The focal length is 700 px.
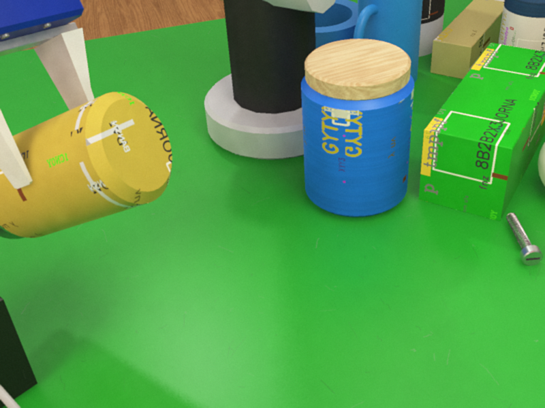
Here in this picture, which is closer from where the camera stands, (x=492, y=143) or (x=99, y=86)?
(x=492, y=143)

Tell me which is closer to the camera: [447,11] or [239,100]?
[239,100]

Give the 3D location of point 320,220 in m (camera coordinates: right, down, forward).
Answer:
(0.040, 0.014, 0.580)

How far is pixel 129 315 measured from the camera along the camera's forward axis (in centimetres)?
50.5

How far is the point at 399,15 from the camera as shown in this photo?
704 millimetres

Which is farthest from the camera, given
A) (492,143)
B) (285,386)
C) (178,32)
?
(178,32)

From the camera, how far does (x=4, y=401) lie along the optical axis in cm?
26.7

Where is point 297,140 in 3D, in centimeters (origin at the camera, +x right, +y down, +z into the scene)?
(2.3, -5.9, 64.4)

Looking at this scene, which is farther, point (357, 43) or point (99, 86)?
point (99, 86)

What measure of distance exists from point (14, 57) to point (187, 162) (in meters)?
0.364

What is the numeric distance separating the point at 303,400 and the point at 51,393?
16.4 cm

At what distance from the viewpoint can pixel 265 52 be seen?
62.1cm

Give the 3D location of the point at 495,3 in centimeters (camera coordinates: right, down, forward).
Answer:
(26.5, -23.9, 82.8)

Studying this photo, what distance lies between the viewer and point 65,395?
17.72 inches

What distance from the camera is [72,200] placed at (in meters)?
0.404

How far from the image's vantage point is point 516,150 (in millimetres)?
538

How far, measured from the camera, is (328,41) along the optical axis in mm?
777

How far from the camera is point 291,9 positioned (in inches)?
23.69

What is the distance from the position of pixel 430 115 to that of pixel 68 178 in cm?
42.2

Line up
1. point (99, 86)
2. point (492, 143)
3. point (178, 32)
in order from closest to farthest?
point (492, 143), point (99, 86), point (178, 32)

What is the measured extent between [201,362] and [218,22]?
588mm

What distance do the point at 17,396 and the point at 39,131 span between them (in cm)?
17.3

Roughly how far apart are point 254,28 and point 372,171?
17.2cm
